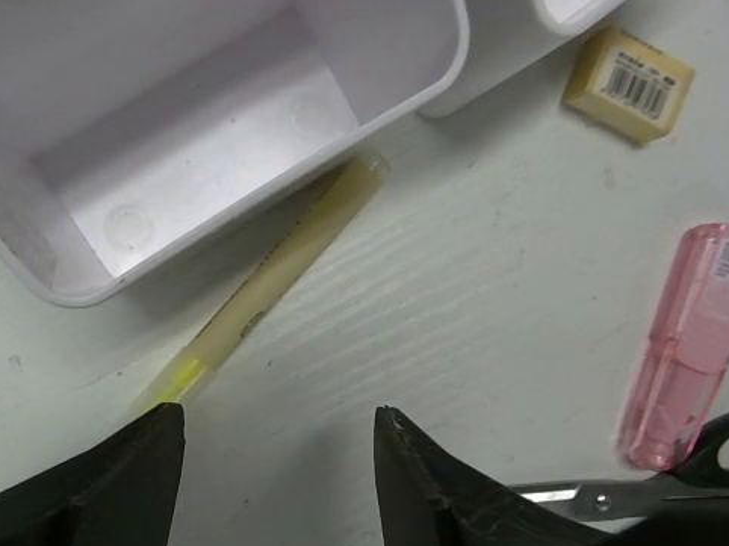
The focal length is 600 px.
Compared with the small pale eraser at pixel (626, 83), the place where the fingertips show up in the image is lower.
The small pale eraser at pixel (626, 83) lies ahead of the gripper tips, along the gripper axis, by 9.6 cm.
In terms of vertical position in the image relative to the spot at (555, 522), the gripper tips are further up.
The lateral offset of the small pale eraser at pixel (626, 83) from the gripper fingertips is 10.5 cm to the right.
